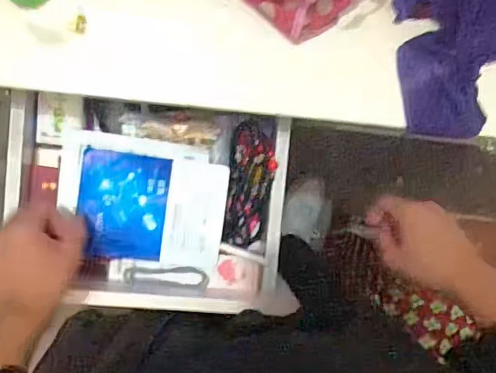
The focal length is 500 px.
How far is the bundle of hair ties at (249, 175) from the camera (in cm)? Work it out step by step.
Opposite edges: (256, 118), (244, 248)
Real span: about 16.1 cm
Span in the image = sqrt((256 - 244)^2 + (248 - 118)^2) = 131 px
Depth = focal length * real span / span in the image = 500 * 16.1 / 131 = 61.5 cm
